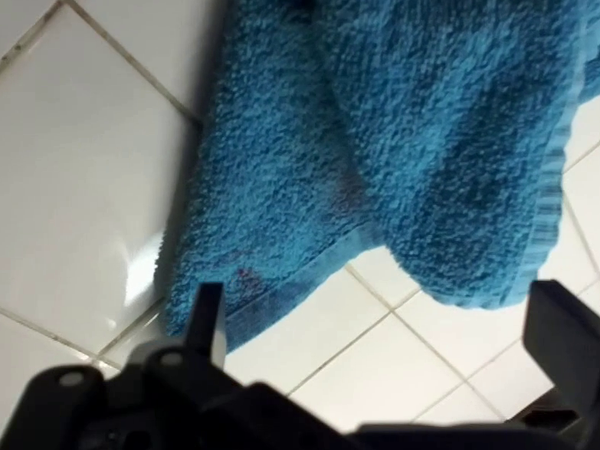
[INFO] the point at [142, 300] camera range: 24.9 centimetres.
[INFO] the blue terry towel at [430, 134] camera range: 19.5 centimetres.
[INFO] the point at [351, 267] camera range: 28.7 centimetres.
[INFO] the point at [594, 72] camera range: 25.2 centimetres.
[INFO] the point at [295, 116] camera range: 20.4 centimetres.
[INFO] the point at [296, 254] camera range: 23.6 centimetres.
